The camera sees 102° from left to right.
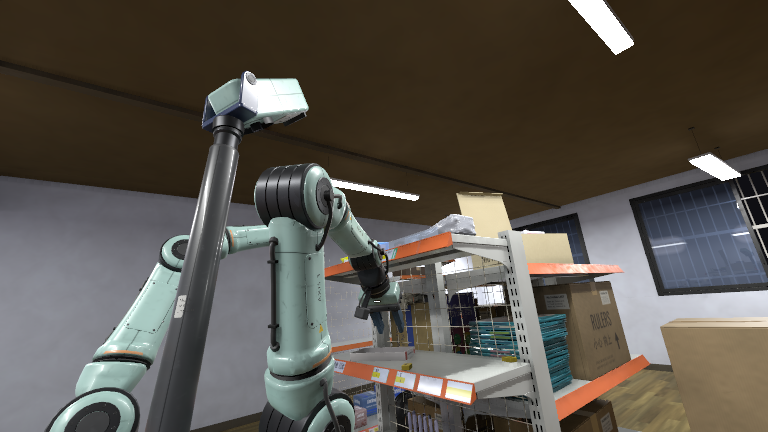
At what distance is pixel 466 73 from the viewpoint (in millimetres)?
1936

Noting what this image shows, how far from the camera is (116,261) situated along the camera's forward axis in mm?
3024

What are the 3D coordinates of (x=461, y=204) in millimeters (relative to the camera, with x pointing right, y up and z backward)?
(396, 59, -1598)

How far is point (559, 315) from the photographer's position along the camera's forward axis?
42.85 inches

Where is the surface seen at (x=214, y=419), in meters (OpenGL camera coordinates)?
(-1.714, -2.058, -3.159)

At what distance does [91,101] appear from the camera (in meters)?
1.913

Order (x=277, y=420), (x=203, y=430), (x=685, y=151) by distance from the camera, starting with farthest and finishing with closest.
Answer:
(x=685, y=151), (x=203, y=430), (x=277, y=420)

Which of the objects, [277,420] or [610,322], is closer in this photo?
[277,420]

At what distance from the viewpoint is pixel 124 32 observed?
147.9 centimetres

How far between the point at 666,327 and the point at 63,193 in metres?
4.557

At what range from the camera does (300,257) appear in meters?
0.408

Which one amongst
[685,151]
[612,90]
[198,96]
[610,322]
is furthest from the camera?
[685,151]

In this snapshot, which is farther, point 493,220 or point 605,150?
point 605,150

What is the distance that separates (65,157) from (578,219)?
6.207m

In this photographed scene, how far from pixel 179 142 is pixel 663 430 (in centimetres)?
436.4

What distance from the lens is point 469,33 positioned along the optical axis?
1.644 m

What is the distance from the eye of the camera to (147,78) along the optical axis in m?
1.769

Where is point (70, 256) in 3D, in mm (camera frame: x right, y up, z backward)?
(-2852, -368, -2842)

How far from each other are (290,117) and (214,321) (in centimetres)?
334.5

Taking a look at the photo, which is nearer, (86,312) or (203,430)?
(86,312)

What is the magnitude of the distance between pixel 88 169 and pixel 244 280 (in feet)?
5.801

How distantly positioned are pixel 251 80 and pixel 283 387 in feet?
1.834

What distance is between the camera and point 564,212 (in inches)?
203.02
